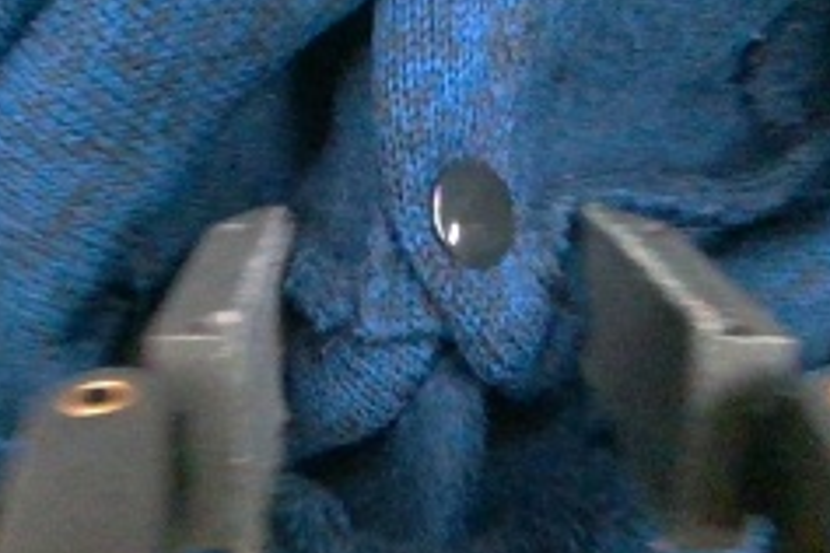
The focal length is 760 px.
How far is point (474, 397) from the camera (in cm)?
9.4
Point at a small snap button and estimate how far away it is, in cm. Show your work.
Position in the image: (474, 215)
Opposite edges: (432, 213), (513, 213)
Size in the image = 513 − 432 = 81 px
Physical size ≈ 1.0 cm
Distance = focal length × physical size / size in the image = 760 × 1.0 / 81 = 9.4 cm
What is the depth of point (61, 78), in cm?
7.9
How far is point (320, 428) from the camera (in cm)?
9.0
